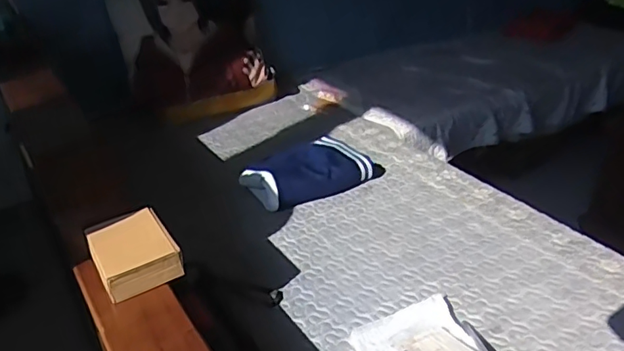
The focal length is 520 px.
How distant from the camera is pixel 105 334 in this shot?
60.1 centimetres

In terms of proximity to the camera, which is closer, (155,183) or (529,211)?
(529,211)

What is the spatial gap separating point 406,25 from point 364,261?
1161 millimetres

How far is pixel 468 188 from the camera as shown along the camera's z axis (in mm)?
1130

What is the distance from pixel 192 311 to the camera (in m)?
0.817

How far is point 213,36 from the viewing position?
1.360m

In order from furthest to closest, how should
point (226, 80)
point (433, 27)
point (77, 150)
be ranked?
point (433, 27)
point (226, 80)
point (77, 150)

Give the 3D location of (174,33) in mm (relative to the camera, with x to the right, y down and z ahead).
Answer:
(-350, -361, 1323)

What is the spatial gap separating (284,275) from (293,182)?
22.2 centimetres

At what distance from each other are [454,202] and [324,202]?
0.273 meters

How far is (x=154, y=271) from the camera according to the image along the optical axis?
25.81 inches

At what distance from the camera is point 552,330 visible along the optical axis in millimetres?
798

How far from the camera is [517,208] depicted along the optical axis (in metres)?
1.059

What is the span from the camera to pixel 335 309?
2.756 ft

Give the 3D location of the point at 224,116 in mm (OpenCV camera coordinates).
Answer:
(-249, -169, 1480)

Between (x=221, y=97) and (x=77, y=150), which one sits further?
(x=221, y=97)

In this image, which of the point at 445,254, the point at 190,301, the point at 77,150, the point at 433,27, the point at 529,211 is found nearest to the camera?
the point at 77,150

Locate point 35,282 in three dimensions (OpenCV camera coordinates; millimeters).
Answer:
(-764, 296, 1437)

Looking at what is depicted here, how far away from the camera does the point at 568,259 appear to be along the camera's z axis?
928 mm

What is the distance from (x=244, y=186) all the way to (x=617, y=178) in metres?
1.018

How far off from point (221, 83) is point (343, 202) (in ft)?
1.670

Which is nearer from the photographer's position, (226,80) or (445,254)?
(445,254)

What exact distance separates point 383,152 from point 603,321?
0.611 meters
